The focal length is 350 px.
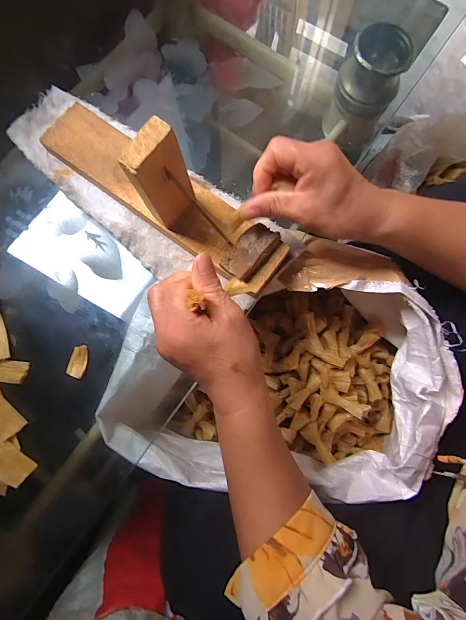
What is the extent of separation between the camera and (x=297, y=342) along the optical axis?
0.46 m

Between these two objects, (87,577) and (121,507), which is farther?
(121,507)

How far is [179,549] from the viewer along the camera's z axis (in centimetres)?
35.1

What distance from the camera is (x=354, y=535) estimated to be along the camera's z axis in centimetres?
29.5

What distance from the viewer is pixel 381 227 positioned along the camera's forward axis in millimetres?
294

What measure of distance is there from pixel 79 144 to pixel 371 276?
32.7 centimetres

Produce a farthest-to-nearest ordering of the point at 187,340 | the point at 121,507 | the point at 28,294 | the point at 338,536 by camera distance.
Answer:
the point at 121,507 > the point at 28,294 > the point at 338,536 > the point at 187,340

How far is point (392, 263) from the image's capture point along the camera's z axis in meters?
0.36

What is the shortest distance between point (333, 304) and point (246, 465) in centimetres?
27.3

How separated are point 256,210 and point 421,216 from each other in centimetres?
14.0

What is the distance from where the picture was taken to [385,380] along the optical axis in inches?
19.17

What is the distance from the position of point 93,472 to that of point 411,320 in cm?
56.2

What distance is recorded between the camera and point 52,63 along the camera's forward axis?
408 millimetres

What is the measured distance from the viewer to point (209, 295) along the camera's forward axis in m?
0.27

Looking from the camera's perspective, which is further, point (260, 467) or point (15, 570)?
point (15, 570)

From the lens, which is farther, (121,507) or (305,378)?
(121,507)

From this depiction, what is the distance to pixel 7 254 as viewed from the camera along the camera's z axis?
0.36m

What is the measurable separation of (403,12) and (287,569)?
0.74m

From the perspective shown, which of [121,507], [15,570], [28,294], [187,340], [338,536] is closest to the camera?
[187,340]

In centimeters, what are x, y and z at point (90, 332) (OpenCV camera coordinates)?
(-14.0, 2.2, 34.3)

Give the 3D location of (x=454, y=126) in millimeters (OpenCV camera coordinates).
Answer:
(376, -312, 593)

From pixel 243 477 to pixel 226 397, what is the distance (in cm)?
6.6

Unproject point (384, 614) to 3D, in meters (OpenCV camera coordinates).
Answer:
(0.102, 0.205, 0.235)
